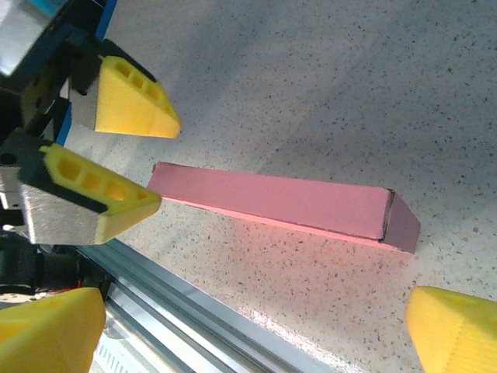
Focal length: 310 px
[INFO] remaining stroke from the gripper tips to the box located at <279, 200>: 96 mm
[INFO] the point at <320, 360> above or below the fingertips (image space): below
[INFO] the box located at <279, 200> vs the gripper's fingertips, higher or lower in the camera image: higher
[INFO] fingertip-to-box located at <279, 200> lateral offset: right: 17 mm
